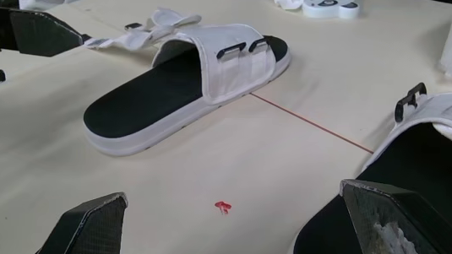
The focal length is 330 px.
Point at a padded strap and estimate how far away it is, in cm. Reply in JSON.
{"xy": [236, 56], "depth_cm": 29.9}
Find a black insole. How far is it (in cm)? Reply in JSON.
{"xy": [171, 85], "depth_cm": 31.9}
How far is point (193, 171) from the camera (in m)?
0.263
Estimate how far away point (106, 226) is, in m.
0.084
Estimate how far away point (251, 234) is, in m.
0.220
